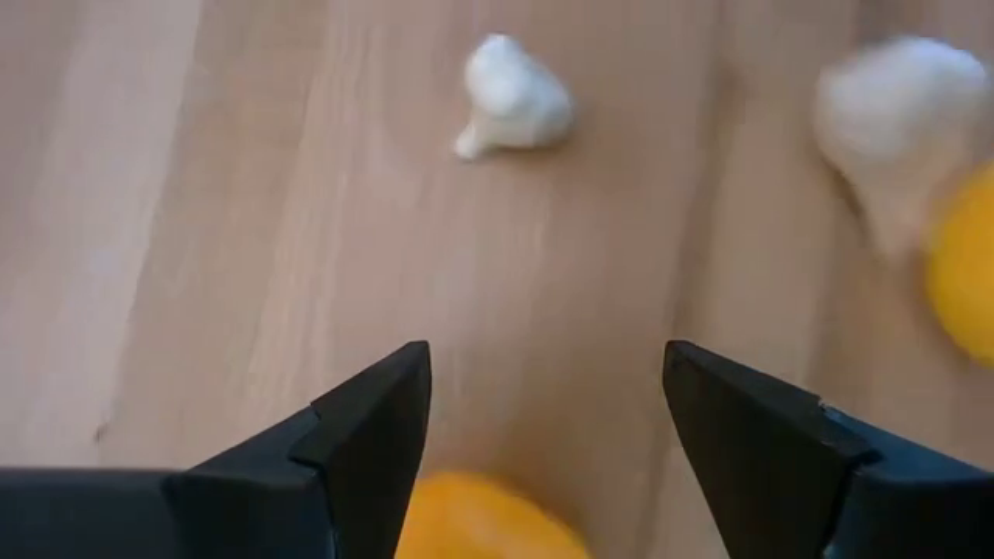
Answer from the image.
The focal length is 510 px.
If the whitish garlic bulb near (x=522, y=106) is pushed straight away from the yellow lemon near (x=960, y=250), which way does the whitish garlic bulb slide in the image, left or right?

left

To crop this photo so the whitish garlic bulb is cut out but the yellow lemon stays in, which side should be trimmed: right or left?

left

